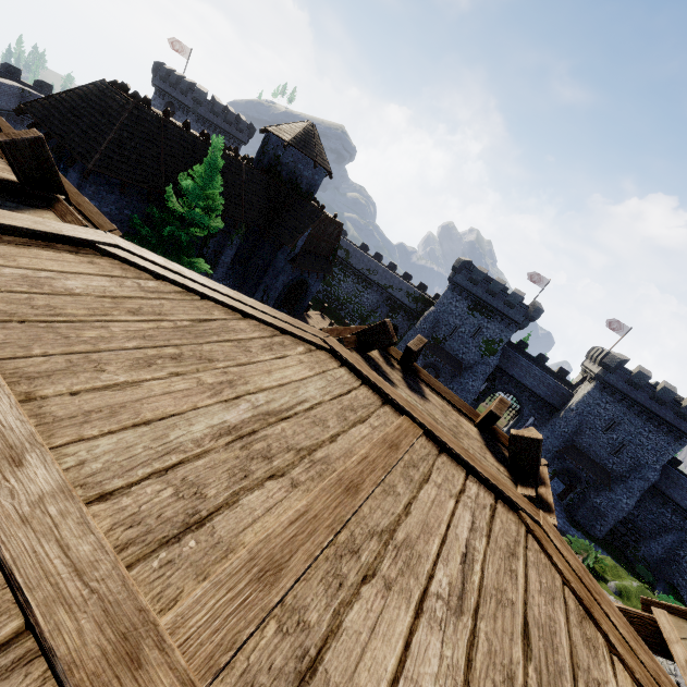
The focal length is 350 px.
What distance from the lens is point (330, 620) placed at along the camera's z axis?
1430mm

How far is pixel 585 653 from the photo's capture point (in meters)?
2.08

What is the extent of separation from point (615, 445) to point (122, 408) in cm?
4947

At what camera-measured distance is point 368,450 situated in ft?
8.48

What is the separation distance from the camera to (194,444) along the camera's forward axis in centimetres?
179

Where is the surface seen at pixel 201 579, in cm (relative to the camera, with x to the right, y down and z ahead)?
(-53, 88, 129)

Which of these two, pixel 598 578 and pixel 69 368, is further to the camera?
pixel 598 578

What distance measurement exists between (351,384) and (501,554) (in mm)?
1799

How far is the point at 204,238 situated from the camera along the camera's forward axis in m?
22.6

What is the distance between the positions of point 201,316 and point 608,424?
47.9 metres

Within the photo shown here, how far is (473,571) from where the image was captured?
7.05ft

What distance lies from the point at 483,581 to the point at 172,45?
66.7m

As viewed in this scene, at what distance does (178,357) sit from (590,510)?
5053cm

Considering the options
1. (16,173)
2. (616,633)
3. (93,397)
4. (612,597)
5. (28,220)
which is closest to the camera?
(93,397)

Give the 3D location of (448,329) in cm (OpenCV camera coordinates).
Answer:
(1370, -183, 4583)

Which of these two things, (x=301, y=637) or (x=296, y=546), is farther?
(x=296, y=546)

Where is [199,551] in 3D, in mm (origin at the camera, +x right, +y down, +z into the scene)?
(-570, 824, 1373)

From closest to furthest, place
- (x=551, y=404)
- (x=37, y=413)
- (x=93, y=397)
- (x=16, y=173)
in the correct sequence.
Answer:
(x=37, y=413), (x=93, y=397), (x=16, y=173), (x=551, y=404)

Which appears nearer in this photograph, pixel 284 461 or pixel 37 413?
pixel 37 413

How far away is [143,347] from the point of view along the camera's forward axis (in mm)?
2208

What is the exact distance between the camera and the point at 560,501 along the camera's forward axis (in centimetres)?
4172

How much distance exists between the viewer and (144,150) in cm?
1730

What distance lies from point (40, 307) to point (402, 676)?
8.53ft
